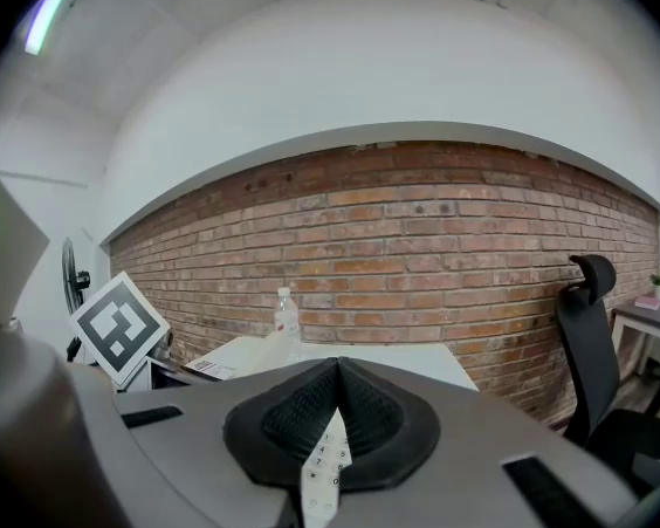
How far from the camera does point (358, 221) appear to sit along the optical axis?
574 mm

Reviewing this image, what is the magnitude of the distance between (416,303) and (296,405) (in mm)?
552

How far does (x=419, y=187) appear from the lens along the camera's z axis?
1.709 ft

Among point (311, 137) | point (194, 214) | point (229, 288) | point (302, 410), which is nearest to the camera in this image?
point (302, 410)

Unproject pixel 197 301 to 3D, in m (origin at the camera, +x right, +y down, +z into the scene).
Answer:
(-0.684, 0.186, 0.782)

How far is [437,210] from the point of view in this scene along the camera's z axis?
0.508m

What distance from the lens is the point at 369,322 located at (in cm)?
56.8

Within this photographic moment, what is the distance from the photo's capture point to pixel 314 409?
0.078 meters

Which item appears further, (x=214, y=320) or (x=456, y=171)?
(x=214, y=320)

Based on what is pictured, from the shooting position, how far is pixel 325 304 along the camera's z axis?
1.988 feet

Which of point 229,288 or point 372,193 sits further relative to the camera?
point 229,288

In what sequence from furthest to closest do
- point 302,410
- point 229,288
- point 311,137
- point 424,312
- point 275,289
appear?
point 229,288
point 275,289
point 424,312
point 311,137
point 302,410

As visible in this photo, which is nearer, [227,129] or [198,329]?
[227,129]

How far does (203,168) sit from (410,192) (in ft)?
2.550

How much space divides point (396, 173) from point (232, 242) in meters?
0.695

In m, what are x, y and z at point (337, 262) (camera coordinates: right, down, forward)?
(0.026, -0.004, 0.594)

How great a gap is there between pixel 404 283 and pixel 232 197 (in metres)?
0.780

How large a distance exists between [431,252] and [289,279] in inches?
19.55

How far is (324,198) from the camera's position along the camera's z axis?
603 millimetres

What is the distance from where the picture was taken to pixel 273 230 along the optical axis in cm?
65.6

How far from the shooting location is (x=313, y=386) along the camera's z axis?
79mm

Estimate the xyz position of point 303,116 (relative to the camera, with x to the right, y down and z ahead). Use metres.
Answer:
(-0.086, -0.462, 0.465)

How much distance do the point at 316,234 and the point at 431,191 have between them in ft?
1.361
